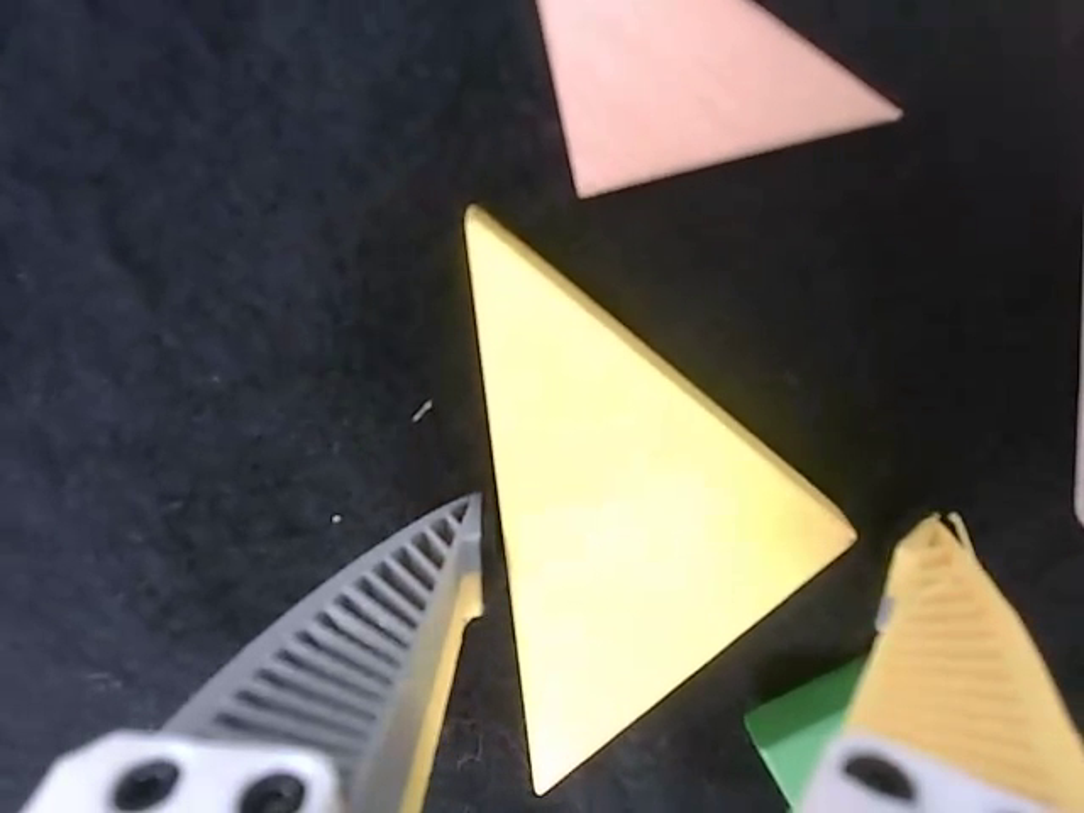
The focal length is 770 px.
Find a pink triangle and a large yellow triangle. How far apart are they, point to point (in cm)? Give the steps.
Pink triangle: at (695, 77), depth ≈ 8.2 cm
Large yellow triangle: at (627, 510), depth ≈ 10.4 cm
Difference in the image plane ≈ 4.9 cm
Depth difference = 10.4 − 8.2 = 2.2 cm
Straight-line distance = √(difference in the image plane² + depth difference²) = √(4.9² + 2.2²) = 5.4 cm
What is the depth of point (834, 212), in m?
0.089
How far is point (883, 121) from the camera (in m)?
0.085
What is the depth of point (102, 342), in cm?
9.4
